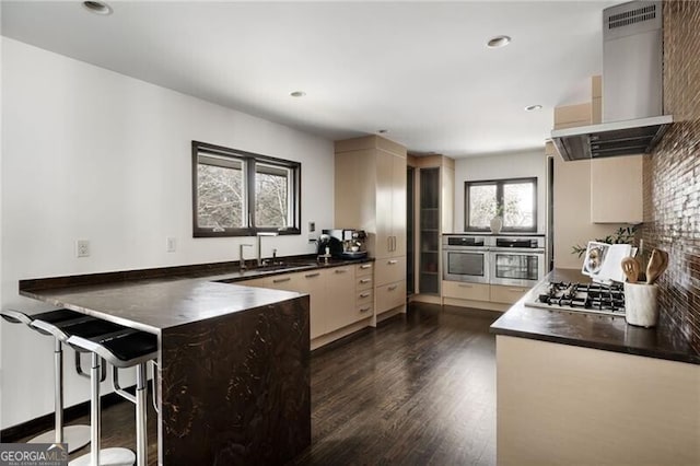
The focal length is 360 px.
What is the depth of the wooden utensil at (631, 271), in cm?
139.5
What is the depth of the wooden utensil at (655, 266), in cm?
134.0
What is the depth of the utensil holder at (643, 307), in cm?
138.9
